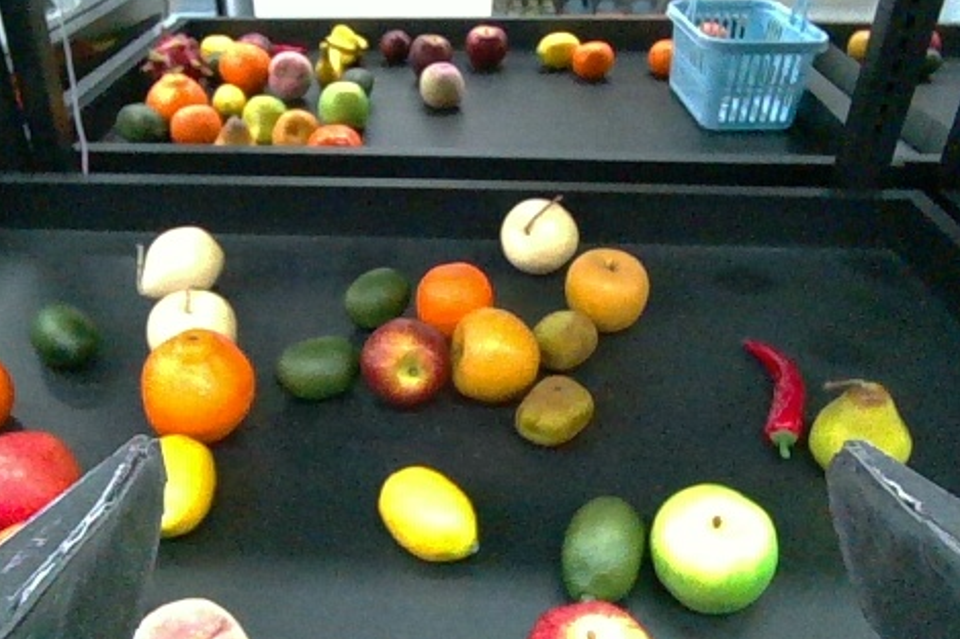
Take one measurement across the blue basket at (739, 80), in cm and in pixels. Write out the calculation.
Actual size ≈ 25.9 cm
Edges: (674, 45), (827, 45)
Apparent size = 827 - 674 = 153 px
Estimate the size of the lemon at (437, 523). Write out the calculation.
Actual size ≈ 8.6 cm
Edges: (389, 476), (468, 554)
Apparent size = √((468 - 389)² + (554 - 476)²) = 111 px
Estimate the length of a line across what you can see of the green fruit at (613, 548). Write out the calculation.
Actual size ≈ 5.6 cm
Edges: (563, 548), (643, 548)
Apparent size = 643 - 563 = 80 px
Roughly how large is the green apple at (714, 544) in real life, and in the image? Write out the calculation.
Actual size ≈ 9.0 cm
Edges: (714, 484), (714, 613)
Apparent size = 613 - 484 = 129 px
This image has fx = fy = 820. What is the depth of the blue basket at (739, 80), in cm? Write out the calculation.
Distance from the camera = focal length · actual size / apparent size = 820 · 25.9 / 153 = 138.8 cm
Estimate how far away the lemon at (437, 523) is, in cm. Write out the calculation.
Distance from the camera = focal length · actual size / apparent size = 820 · 8.6 / 111 = 63.5 cm
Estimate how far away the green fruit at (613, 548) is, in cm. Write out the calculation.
Distance from the camera = focal length · actual size / apparent size = 820 · 5.6 / 80 = 57.4 cm
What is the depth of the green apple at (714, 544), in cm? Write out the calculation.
Distance from the camera = focal length · actual size / apparent size = 820 · 9.0 / 129 = 57.2 cm
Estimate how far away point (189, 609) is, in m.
0.50
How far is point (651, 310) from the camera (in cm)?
89.9
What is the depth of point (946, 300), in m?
0.90
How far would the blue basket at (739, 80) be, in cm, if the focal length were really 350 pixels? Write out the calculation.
Distance from the camera = focal length · actual size / apparent size = 350 · 25.9 / 153 = 59.2 cm
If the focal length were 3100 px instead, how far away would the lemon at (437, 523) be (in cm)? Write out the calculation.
Distance from the camera = focal length · actual size / apparent size = 3100 · 8.6 / 111 = 240.2 cm
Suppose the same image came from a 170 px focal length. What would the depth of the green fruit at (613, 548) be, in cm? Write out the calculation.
Distance from the camera = focal length · actual size / apparent size = 170 · 5.6 / 80 = 11.9 cm
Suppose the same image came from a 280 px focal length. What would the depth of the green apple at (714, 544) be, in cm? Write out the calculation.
Distance from the camera = focal length · actual size / apparent size = 280 · 9.0 / 129 = 19.5 cm
